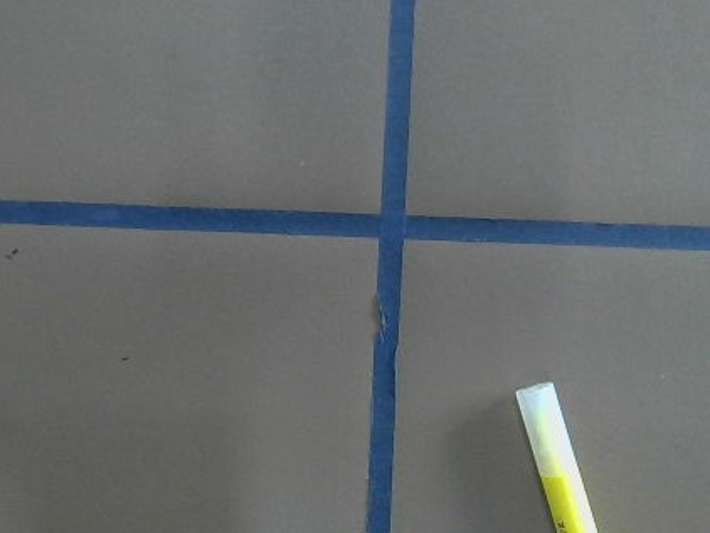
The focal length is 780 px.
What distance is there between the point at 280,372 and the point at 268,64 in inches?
5.12

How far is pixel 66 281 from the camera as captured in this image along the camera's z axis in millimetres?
323

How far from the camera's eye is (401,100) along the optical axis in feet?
1.095

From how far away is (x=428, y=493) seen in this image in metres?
0.324

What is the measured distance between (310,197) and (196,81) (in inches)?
2.71

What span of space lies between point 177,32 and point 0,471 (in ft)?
0.657

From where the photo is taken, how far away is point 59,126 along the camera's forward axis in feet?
1.073

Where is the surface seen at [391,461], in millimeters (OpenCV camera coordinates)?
(15, 82, 324)

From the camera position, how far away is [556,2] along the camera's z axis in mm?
339

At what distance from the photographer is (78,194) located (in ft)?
1.069

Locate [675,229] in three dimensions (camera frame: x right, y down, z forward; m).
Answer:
(0.134, -0.015, 0.335)

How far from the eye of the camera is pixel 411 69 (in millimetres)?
335

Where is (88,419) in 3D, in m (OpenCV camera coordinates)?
(-0.112, 0.065, 0.320)

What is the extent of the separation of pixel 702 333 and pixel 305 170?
18.0 cm

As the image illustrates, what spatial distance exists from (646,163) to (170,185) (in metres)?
0.200

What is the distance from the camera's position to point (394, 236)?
1.083 ft

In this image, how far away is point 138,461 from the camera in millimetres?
320
